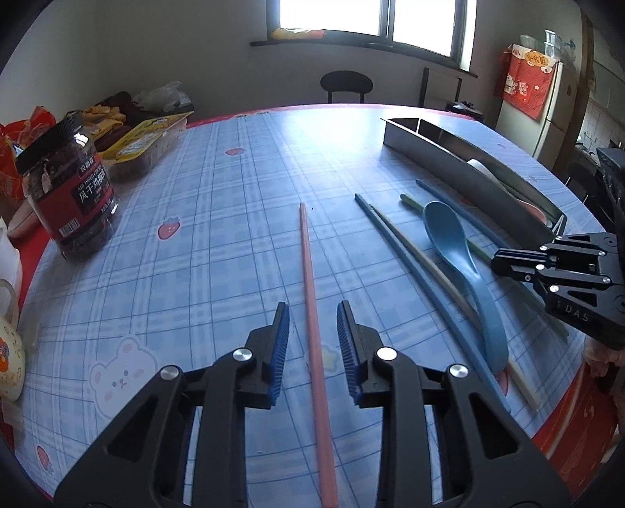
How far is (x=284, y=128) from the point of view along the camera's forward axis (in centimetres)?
36.3

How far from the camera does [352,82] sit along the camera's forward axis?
0.907 meters

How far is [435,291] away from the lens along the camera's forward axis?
0.151m

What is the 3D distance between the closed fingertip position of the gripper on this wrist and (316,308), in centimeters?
1.6

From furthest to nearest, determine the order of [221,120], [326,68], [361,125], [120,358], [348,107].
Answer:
1. [326,68]
2. [348,107]
3. [221,120]
4. [361,125]
5. [120,358]

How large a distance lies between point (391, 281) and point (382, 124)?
364 millimetres

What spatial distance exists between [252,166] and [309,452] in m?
0.280

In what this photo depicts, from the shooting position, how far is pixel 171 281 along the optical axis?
0.517 feet

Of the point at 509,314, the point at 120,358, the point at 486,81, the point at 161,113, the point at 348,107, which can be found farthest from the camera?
the point at 486,81

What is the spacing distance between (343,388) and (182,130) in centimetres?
44.3

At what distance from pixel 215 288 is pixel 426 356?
0.473 ft

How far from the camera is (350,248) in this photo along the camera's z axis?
7.19 inches

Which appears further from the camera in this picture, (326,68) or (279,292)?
(326,68)

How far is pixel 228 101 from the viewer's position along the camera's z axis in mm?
955

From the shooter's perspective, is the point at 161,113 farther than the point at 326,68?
No

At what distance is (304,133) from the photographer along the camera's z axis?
34.6 centimetres

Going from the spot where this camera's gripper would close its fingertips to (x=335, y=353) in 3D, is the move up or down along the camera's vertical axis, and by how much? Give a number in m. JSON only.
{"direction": "down", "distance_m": 0.024}

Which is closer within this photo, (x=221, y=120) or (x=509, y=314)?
(x=509, y=314)

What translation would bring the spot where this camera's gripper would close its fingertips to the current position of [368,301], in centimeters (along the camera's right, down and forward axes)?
(3.7, -0.2, 2.0)

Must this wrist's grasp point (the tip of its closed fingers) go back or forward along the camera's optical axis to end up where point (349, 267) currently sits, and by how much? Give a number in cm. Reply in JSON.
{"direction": "forward", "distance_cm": 4.0}

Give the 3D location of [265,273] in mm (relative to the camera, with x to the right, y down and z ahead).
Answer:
(-33, 16, 165)

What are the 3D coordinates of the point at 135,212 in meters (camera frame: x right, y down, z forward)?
(-0.199, -0.043, 0.215)

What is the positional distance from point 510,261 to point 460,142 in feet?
0.741

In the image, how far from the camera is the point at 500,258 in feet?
0.507

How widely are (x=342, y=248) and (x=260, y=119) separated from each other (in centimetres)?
35.6

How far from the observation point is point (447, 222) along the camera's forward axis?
18.3 centimetres

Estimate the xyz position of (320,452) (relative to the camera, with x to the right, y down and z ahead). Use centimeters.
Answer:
(0.4, 10.0, 8.8)
